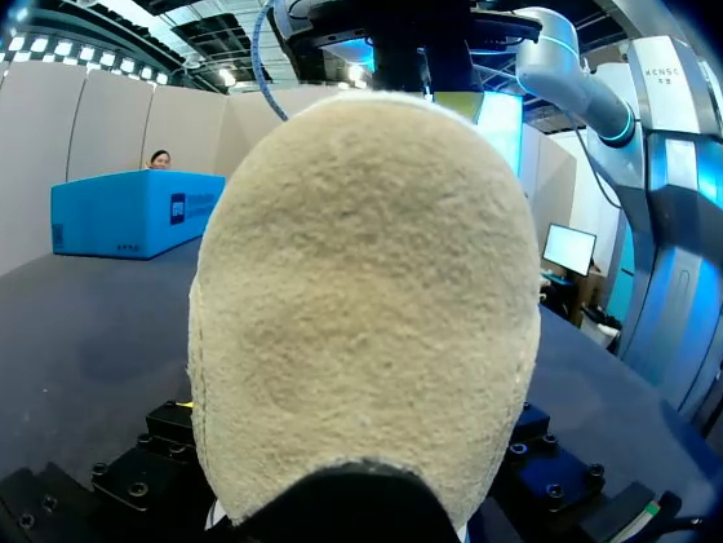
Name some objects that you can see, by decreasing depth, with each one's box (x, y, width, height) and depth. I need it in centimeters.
computer monitor: [542, 224, 54, 53]; 185.2 cm
computer monitor: [434, 92, 89, 85]; 137.2 cm

